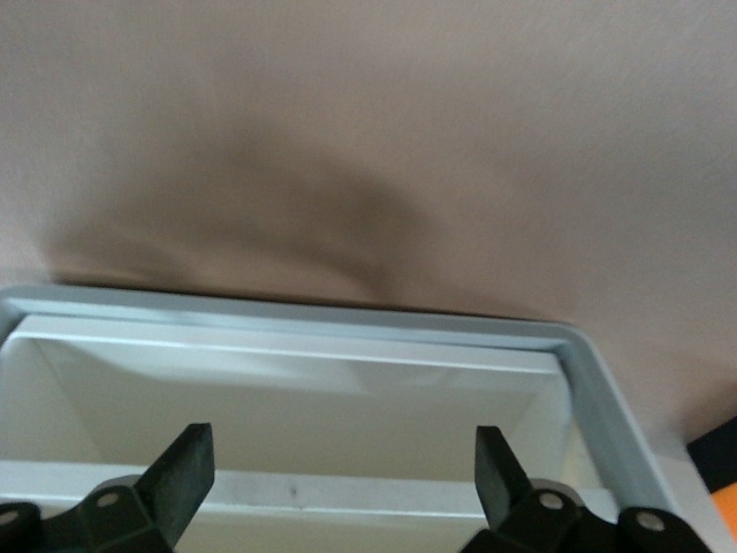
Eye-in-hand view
- Give me the depth of point column 270, row 92. No need to be exact.
- Estimated at 154 mm.
- How far does the camera sit from point column 74, row 530? No need to be exact.
- The depth is 99 mm.
- What is the distance between the camera and point column 286, row 275? No need to be exact.
- It's about 208 mm away.
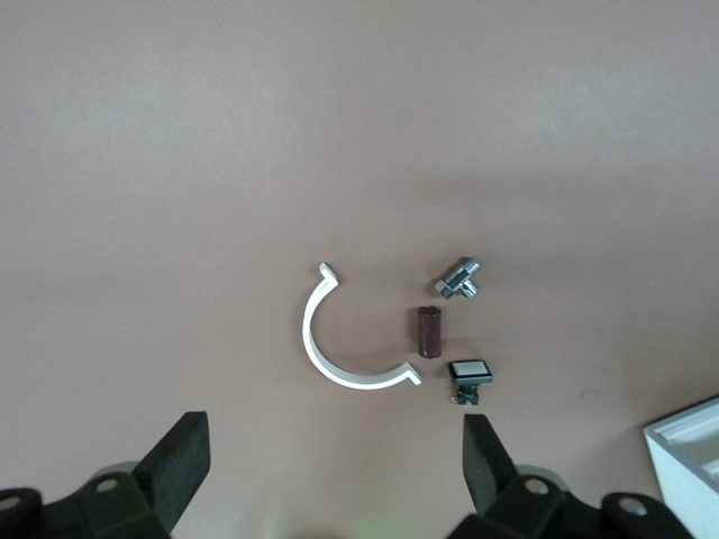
- Give me the depth of point column 38, row 170. No need to be exact.
- Estimated at 480 mm.
- How far does the camera sit from point column 645, row 437? No need to be exact.
- The depth is 643 mm.
- What is the distance between the camera and point column 489, row 49? No need to be exact.
- It's about 476 mm away.
